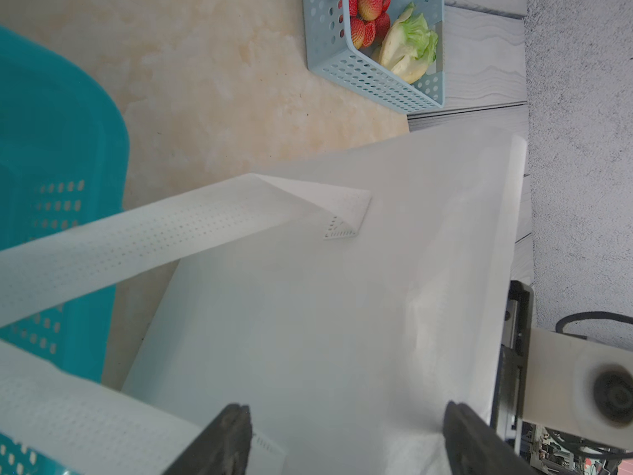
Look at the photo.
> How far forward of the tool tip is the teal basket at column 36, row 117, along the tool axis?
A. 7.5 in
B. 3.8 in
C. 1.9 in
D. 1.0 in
B
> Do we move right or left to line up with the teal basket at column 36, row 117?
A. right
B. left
B
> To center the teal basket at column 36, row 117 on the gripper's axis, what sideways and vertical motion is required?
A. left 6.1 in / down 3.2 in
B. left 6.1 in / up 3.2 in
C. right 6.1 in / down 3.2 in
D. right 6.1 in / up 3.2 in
B
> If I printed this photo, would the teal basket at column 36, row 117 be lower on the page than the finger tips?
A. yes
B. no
B
